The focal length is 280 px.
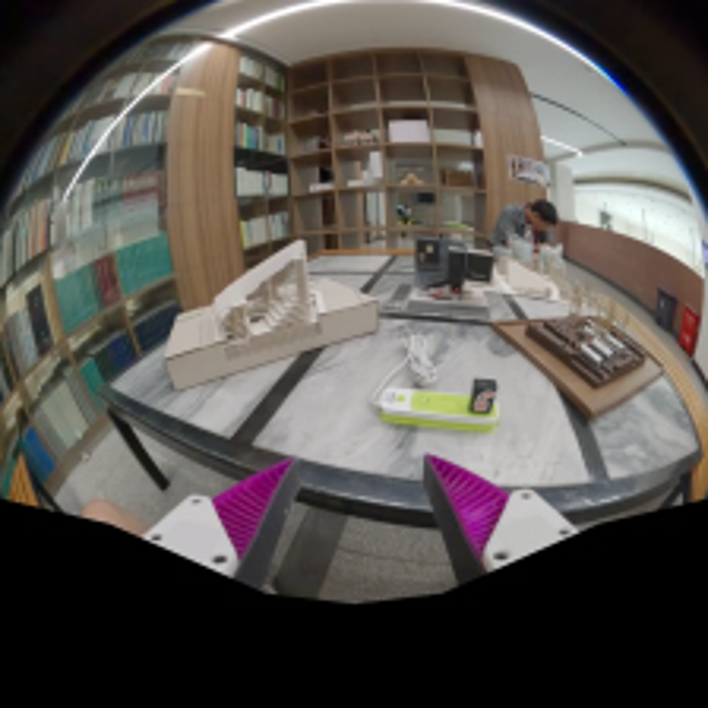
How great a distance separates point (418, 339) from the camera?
620 mm

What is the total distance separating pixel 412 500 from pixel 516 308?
2.800 ft

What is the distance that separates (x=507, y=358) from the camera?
0.585m

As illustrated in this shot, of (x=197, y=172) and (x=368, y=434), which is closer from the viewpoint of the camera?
(x=368, y=434)

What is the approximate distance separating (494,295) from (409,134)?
8.148 feet

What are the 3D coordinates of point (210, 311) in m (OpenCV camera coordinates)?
(-0.429, -0.125, 0.737)

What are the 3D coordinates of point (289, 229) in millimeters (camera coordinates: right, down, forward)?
(-744, -1414, 2868)

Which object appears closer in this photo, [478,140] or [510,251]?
[510,251]

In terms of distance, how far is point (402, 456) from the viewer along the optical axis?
0.374 m

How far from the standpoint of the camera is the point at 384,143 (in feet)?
7.444

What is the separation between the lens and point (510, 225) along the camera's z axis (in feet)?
5.733

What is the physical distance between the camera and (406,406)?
43.0 cm

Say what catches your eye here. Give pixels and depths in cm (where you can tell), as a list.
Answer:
- black charger [482, 396]: 38.3 cm
- white architectural model [270, 317]: 64.0 cm
- dark metal rail [349, 478]: 34.5 cm
- wooden board [592, 396]
- grey table [333, 387]: 53.7 cm

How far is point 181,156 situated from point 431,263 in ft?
6.077

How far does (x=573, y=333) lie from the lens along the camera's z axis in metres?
0.591

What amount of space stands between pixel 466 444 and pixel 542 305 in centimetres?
86.3

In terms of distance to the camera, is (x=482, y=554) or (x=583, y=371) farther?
(x=583, y=371)

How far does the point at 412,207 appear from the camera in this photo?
20.343ft
